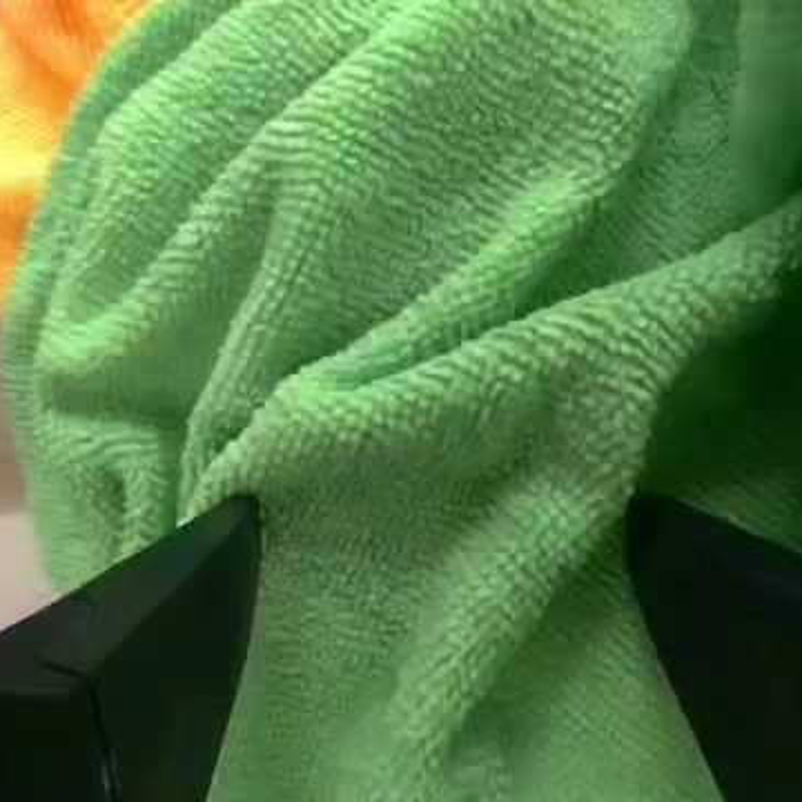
In the wrist camera's image, what's the vertical gap between the cloth @ <437, 446> and the gripper's pointing direction? No need to be exact.
=> up: 16 mm
Sideways, where's the cloth @ <437, 446> compared to the fingertips? No need to be exact.
=> left: 4 mm
